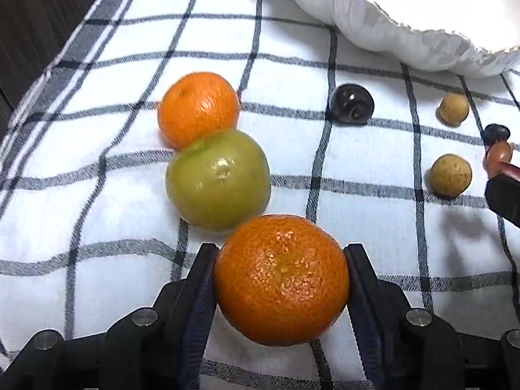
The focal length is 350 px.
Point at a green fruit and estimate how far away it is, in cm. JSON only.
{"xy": [218, 185], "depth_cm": 13.9}
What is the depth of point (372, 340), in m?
0.07
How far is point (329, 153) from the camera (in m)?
0.20
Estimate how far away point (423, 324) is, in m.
0.07
